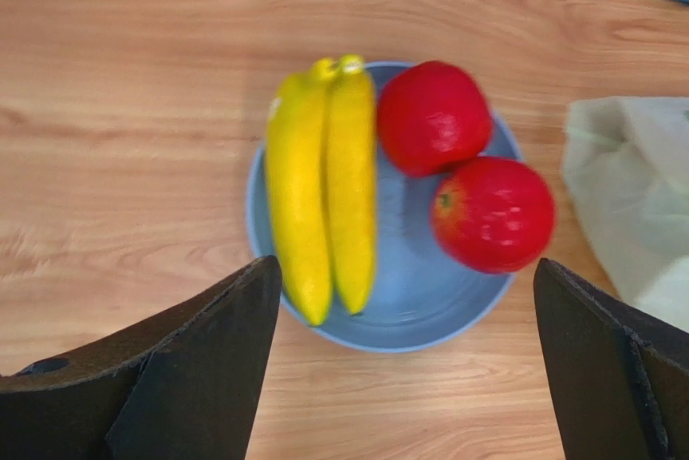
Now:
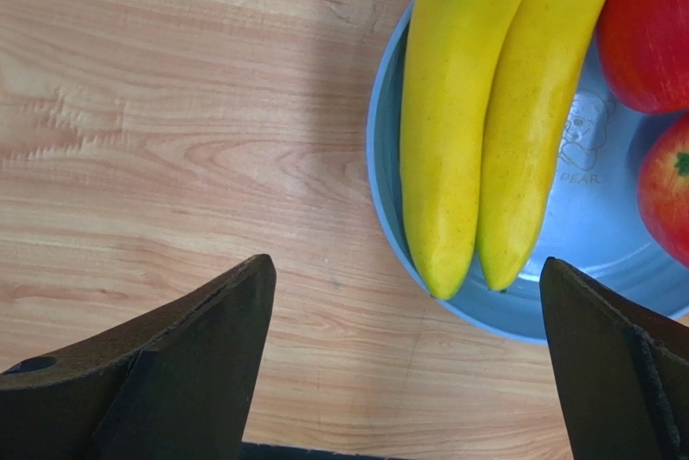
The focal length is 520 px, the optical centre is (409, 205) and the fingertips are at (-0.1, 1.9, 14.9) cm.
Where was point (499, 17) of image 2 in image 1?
[313, 132]
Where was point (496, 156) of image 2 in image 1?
[334, 219]
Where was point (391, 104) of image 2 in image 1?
[261, 202]
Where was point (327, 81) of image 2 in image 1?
[218, 197]
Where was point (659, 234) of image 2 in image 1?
[446, 247]
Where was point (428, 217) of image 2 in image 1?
[295, 264]
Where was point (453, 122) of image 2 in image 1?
[300, 198]
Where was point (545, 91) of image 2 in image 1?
[354, 173]
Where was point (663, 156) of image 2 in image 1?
[435, 201]
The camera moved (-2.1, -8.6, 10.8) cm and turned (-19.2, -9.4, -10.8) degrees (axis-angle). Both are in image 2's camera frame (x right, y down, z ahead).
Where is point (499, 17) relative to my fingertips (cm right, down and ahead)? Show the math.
In image 1: (313, 132)
Lens distortion: small
Without the rotation = (313, 132) rotated by (19.2, 9.4, 10.8) degrees = (428, -70)
Shift in y = -70 - 17 = -87 px
Pixels from centre = -70 - 205 = -275 px
Depth = (focal length * move down - pixels from centre * move ahead) / shift = (520 * (-8.6) - (-275) * 10.8) / (-87) = (-4472 - (-2970)) / (-87) = -1502 / (-87) = 17.3 cm
Right of the camera = (x - centre x) * depth / focal length = (499 - 409) * 17.3 / 520 = 3.0 cm
Down from the camera = (y - centre y) * depth / focal length = (17 - 205) * 17.3 / 520 = -6.3 cm
Offset = (right, down, depth) - fingertips = (3.0, -6.3, 17.3) - (-0.1, 1.9, 14.9) = (3.1, -8.2, 2.4) cm
If I closed now, would that point be between the fingertips? no
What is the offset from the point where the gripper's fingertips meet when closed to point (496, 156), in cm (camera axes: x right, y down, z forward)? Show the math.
In image 1: (334, 219)
Lens distortion: small
Without the rotation = (334, 219) rotated by (19.2, 9.4, 10.8) degrees = (434, 34)
Shift in y = 34 - 156 = -122 px
Pixels from centre = 34 - 205 = -171 px
Depth = (focal length * move down - pixels from centre * move ahead) / shift = (520 * (-8.6) - (-171) * 10.8) / (-122) = (-4472 - (-1846.8)) / (-122) = -2625.2 / (-122) = 21.5 cm
Right of the camera = (x - centre x) * depth / focal length = (496 - 409) * 21.5 / 520 = 3.6 cm
Down from the camera = (y - centre y) * depth / focal length = (156 - 205) * 21.5 / 520 = -2.0 cm
Offset = (right, down, depth) - fingertips = (3.6, -2.0, 21.5) - (-0.1, 1.9, 14.9) = (3.7, -3.9, 6.6) cm
If I closed now, would that point be between the fingertips? no
